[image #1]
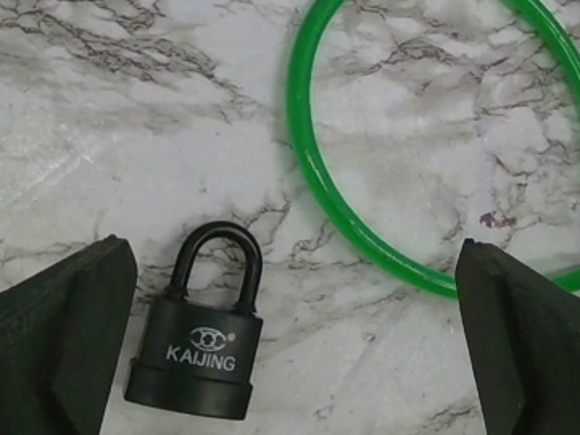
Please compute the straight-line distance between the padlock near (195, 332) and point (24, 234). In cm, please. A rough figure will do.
I'd say 9 centimetres.
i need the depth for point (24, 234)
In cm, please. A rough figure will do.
About 30 centimetres from the camera.
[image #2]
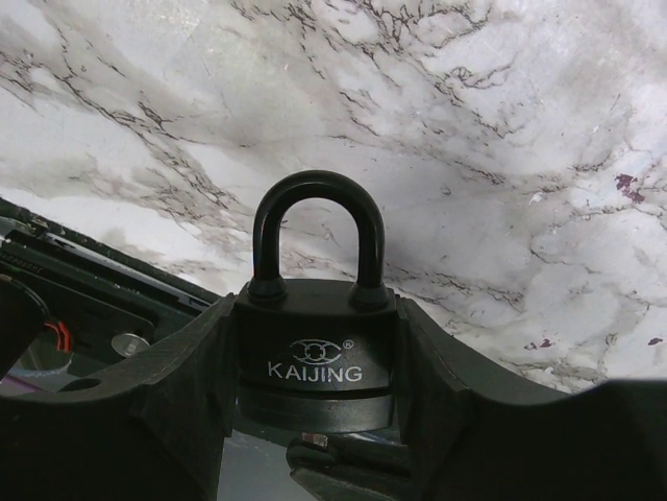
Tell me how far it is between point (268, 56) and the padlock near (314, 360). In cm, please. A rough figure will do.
Around 15 centimetres.
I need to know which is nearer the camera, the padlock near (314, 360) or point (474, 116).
It's the padlock near (314, 360).
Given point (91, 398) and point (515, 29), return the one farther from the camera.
Point (515, 29) is further away.
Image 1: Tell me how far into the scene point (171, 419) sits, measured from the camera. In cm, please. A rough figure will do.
Close to 32 centimetres.
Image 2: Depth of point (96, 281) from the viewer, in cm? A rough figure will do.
Depth: 29 centimetres.
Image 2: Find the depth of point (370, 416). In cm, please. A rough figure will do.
13 centimetres or so.
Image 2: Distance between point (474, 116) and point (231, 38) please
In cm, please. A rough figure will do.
~12 centimetres
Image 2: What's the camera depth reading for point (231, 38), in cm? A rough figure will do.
Depth: 19 centimetres.
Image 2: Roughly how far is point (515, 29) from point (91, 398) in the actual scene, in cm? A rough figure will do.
Straight line: 21 centimetres.
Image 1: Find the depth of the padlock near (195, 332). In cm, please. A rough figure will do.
I'd estimate 29 centimetres.
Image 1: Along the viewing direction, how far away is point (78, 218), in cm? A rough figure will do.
Maybe 30 centimetres.
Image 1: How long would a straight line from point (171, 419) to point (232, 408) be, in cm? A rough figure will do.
Somewhere around 4 centimetres.
